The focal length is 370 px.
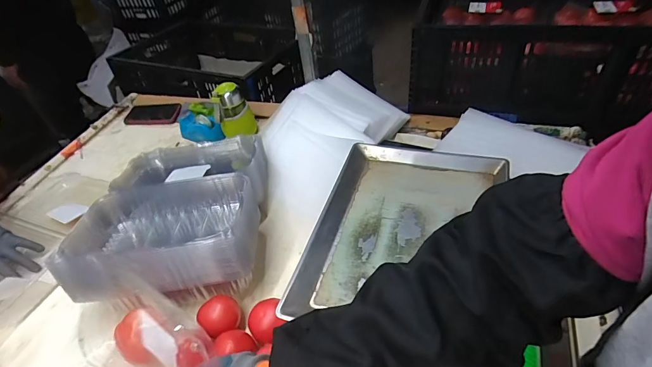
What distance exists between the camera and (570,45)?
0.703 meters

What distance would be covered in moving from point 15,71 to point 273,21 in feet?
4.208

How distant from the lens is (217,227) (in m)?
0.679

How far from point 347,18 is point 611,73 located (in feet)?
4.767

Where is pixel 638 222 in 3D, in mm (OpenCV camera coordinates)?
(182, 23, 214)

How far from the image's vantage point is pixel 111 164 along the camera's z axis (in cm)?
93.5

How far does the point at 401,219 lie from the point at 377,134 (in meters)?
0.320

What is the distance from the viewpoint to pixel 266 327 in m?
0.520

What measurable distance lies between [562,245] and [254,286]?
1.576 ft

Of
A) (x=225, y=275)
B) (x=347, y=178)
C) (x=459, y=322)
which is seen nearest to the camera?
(x=459, y=322)

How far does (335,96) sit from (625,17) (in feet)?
2.227

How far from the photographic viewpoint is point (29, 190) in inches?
34.86

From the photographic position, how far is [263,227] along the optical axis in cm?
72.3

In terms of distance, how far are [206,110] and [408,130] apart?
0.540m

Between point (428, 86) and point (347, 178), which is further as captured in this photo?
point (428, 86)

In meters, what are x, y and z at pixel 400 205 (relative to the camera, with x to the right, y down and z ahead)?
(0.115, 0.034, 0.569)

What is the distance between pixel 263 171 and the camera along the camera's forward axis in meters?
0.740

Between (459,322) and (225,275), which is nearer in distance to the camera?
(459,322)

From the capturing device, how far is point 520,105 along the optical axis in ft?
2.647

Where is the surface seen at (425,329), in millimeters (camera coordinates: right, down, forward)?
(81, 119, 299)

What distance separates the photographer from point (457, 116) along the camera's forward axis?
87.2cm

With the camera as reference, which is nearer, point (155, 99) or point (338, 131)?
point (338, 131)

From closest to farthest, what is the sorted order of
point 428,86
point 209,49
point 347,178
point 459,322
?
point 459,322
point 347,178
point 428,86
point 209,49
